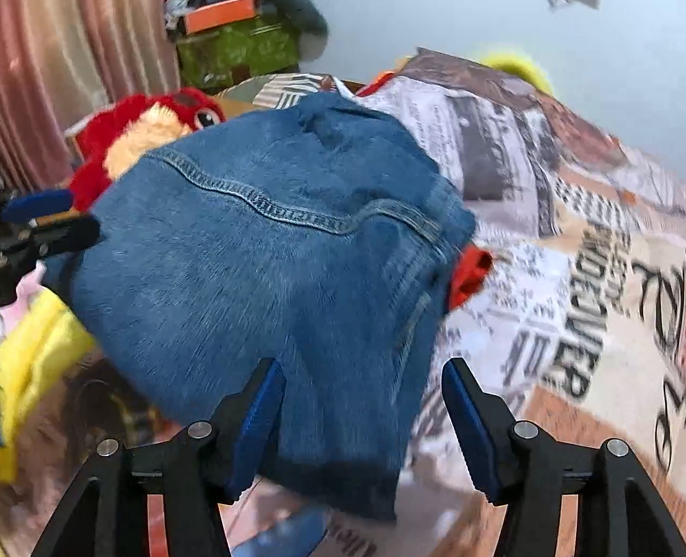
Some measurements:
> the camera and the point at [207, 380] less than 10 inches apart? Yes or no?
yes
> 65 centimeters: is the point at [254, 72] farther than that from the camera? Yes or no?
yes
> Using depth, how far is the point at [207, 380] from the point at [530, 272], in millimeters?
275 millimeters
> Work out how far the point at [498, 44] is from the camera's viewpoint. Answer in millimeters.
854 millimeters
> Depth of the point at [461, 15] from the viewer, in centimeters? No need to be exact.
85 centimeters
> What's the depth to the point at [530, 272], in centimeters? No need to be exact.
27 centimeters
